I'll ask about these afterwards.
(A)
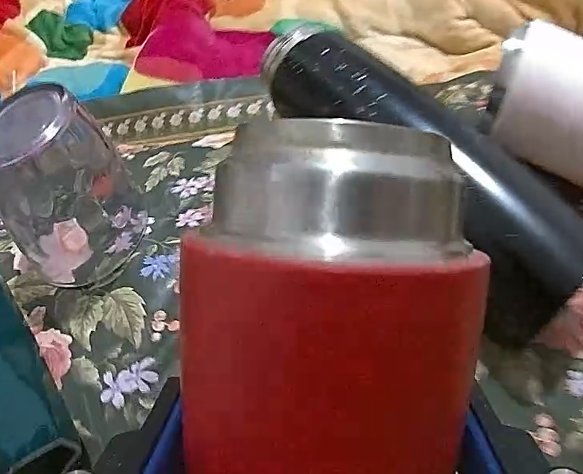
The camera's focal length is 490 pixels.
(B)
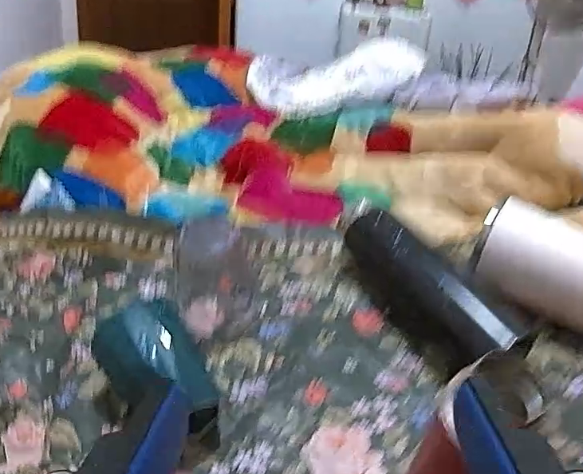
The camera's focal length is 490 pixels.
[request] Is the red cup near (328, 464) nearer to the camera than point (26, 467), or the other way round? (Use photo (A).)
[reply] red cup near (328, 464)
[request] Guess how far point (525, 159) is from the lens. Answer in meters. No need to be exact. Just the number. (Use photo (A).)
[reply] 0.26
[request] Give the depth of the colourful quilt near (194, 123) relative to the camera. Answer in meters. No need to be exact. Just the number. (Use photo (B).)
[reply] 0.95
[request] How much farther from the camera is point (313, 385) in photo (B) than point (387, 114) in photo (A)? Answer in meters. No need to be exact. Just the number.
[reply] 0.14
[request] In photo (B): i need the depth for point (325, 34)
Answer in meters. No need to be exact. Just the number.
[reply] 2.09
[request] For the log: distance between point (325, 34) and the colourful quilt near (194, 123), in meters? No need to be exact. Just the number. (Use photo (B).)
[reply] 1.38
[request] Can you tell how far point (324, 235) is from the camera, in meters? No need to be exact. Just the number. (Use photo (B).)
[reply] 0.63
